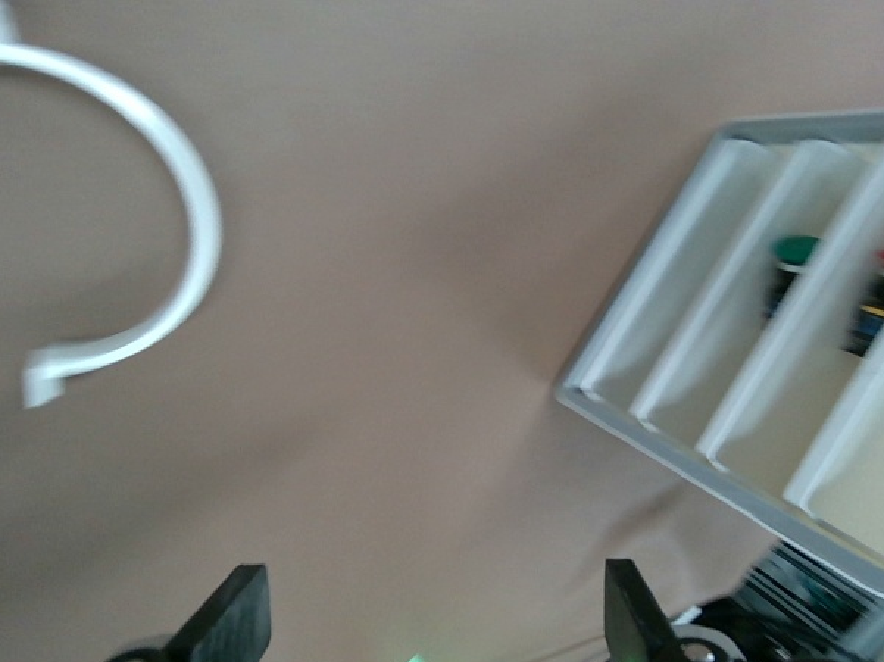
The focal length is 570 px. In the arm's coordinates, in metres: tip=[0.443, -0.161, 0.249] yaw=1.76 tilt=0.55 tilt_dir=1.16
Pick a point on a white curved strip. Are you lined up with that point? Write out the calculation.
White curved strip: at (56, 361)
Going straight down, the gripper lands at: (281, 325)
Error right in the image ≈ -0.122 m
Error up in the image ≈ 0.005 m, ignoring height (the point only appears below the landing spot because of the viewpoint)
Image right, in the arm's axes = (cos(yaw), sin(yaw)) = (cos(1.76), sin(1.76)) = (-0.188, 0.982)
Image up, in the arm's axes = (-sin(yaw), cos(yaw)) = (-0.982, -0.188)
Move = error right × image right + error up × image up = -0.122 × (-0.188, 0.982) + 0.005 × (-0.982, -0.188) = (0.018, -0.121) m
Target = tip + move = (0.443, -0.161) + (0.018, -0.121) = (0.461, -0.282) m
Distance to move = √(0.018² + (-0.121)²) = 0.122 m
Lined up (within 0.02 m)? 0.122 ≥ 0.02, so no
